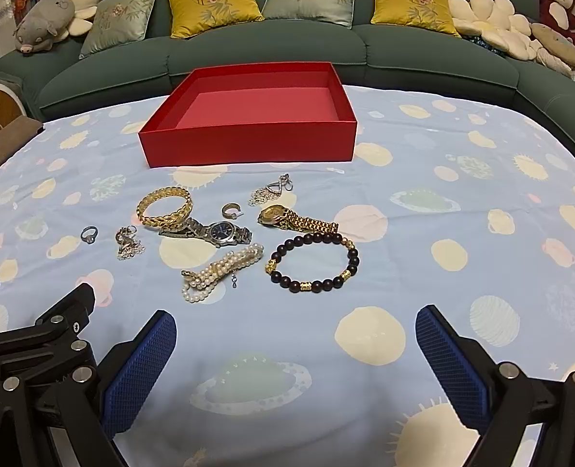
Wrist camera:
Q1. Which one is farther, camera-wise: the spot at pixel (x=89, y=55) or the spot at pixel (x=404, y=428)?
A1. spot at pixel (x=89, y=55)

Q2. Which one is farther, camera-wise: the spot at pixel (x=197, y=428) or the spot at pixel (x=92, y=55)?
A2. spot at pixel (x=92, y=55)

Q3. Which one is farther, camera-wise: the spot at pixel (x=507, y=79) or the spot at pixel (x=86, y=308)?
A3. spot at pixel (x=507, y=79)

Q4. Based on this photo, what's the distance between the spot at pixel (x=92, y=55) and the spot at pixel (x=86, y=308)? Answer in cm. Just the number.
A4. 147.8

